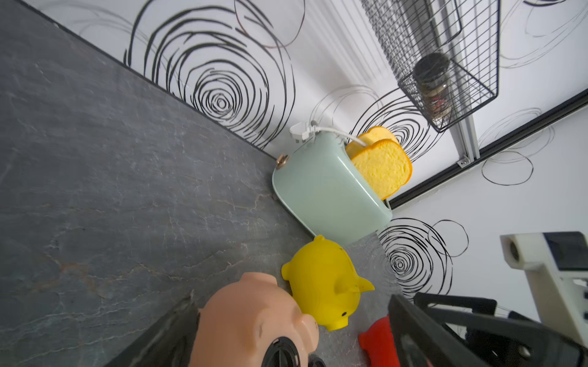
Operator: If this photo were turned upside down, which would then appear higher in it: the yellow piggy bank or the dark-lidded jar?
Robot: The yellow piggy bank
Operator: Were the yellow piggy bank and the dark-lidded jar swapped, would the camera then see the dark-lidded jar to the right or left of the yellow piggy bank?
Robot: Left
Operator: Suppose the dark-lidded jar was accidentally set down in the yellow piggy bank's spot. To return it, should it go right or left in this view?
Robot: Right
Operator: Compared with the yellow piggy bank, does the dark-lidded jar have more room between it and the photo's top edge?
Robot: No
